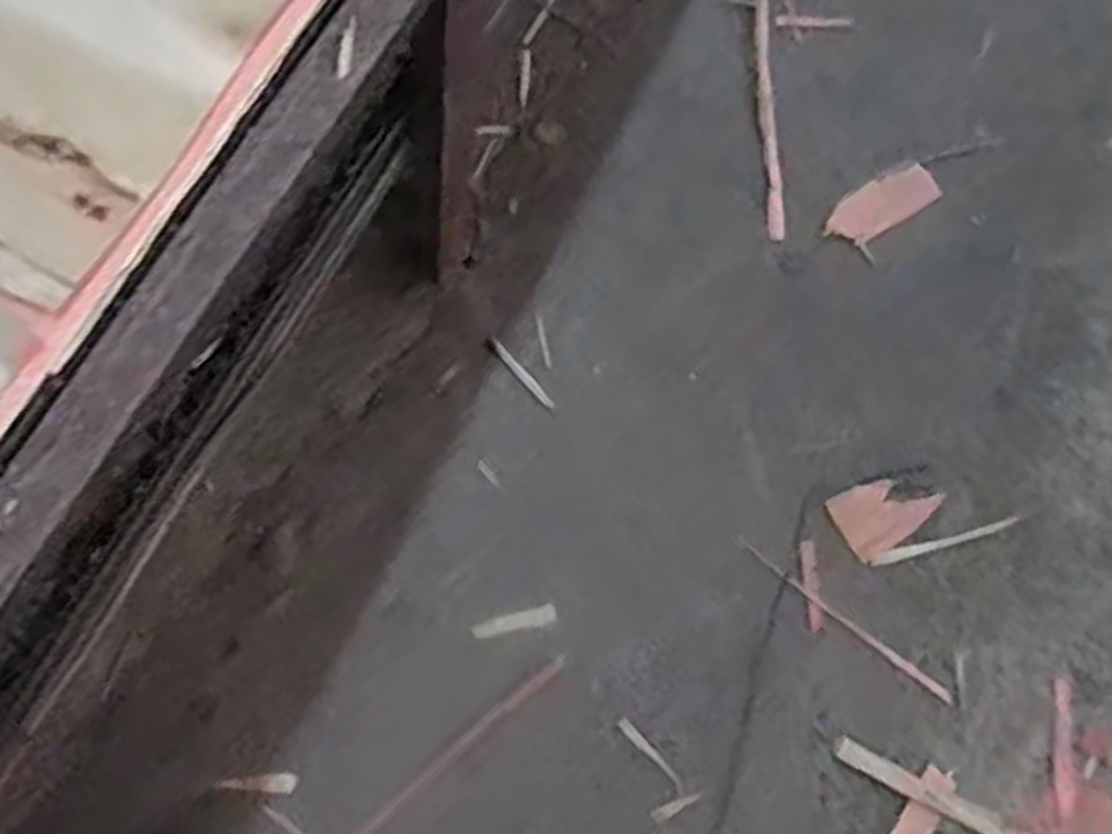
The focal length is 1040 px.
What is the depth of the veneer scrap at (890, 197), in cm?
175.1
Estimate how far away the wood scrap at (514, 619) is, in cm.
146.7
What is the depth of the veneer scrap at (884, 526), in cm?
158.0
